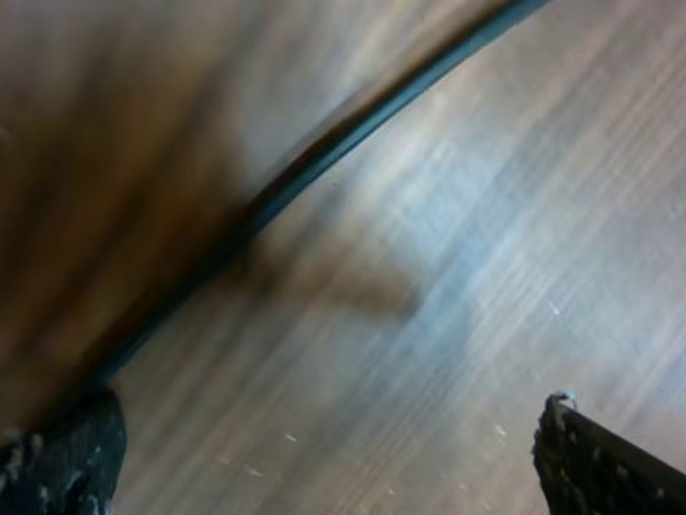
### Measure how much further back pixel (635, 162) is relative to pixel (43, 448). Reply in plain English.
4.8 cm.

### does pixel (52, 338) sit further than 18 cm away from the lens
Nope.

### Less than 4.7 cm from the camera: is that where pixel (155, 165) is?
Nope.

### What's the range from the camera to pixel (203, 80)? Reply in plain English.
Estimated at 7.5 cm.

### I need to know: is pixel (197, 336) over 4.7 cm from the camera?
Yep.

